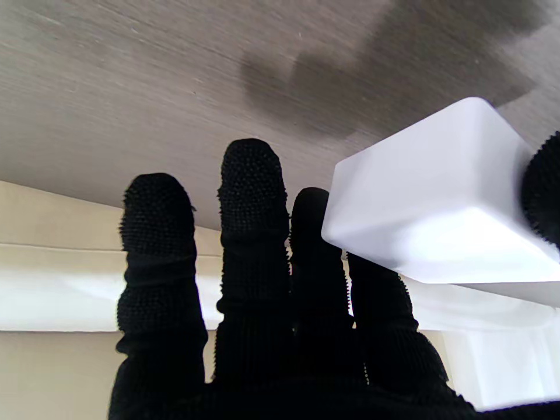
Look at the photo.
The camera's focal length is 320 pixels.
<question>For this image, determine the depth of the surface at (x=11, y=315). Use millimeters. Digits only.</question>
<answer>304</answer>
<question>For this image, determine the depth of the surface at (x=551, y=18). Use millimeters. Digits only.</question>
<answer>74</answer>
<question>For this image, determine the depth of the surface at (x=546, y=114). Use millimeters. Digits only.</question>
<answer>105</answer>
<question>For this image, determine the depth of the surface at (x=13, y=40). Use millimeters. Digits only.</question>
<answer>120</answer>
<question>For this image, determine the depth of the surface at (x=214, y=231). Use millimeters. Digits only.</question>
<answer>360</answer>
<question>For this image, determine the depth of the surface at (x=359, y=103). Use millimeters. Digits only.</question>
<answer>118</answer>
